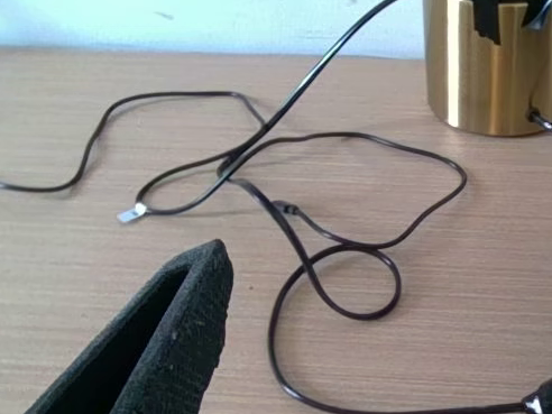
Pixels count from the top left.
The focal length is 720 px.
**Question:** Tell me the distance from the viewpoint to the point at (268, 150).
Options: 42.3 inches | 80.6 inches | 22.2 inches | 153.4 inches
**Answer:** 22.2 inches

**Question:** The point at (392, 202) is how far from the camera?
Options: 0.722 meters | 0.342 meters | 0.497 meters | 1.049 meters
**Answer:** 0.497 meters

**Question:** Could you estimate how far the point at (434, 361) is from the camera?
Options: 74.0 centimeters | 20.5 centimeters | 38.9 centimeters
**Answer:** 38.9 centimeters

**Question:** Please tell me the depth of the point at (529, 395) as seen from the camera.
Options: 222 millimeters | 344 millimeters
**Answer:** 344 millimeters

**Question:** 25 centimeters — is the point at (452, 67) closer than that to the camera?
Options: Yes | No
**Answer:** No

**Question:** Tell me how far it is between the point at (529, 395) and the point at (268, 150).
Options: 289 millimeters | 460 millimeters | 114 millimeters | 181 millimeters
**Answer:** 289 millimeters

